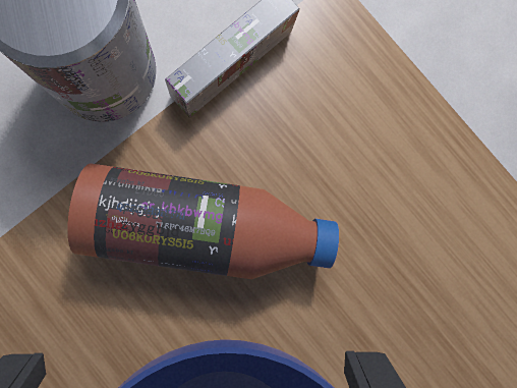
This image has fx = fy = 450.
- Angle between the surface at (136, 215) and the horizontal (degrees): 0
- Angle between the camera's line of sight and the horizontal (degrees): 82
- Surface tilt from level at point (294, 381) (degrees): 55
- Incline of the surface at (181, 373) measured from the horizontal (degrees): 47
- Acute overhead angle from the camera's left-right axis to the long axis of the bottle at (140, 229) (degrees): 8
